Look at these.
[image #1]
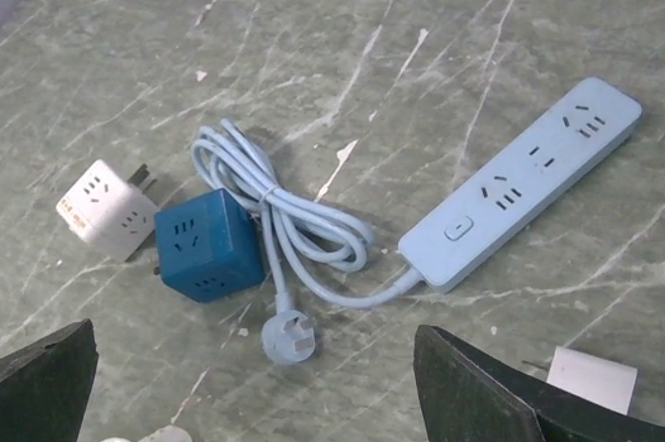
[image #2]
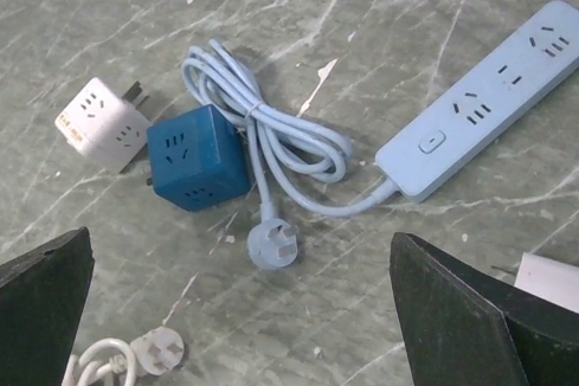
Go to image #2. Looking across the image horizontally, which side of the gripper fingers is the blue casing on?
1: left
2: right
1
